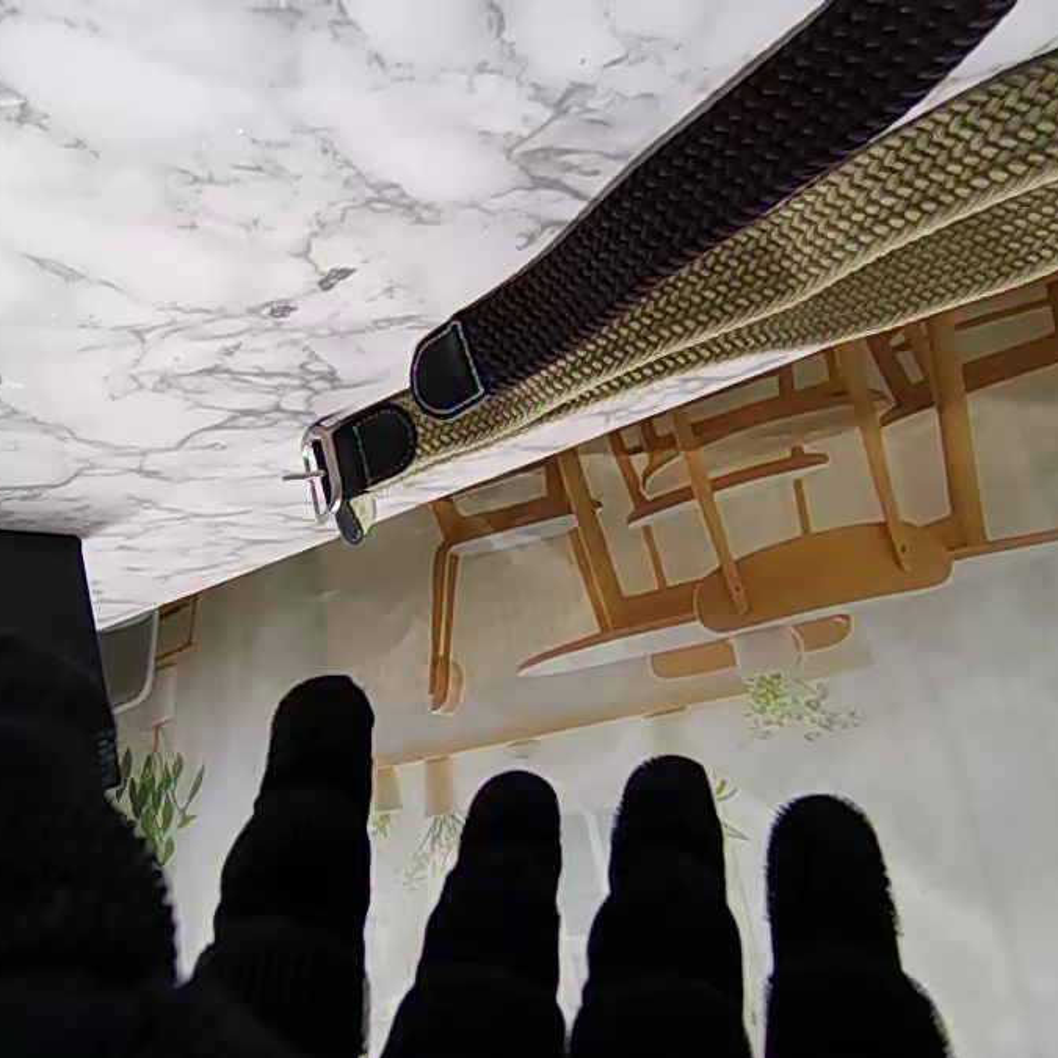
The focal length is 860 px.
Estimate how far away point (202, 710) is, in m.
0.906
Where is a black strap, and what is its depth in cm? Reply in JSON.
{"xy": [836, 83], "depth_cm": 21.1}
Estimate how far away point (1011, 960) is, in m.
0.556
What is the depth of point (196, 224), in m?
0.230
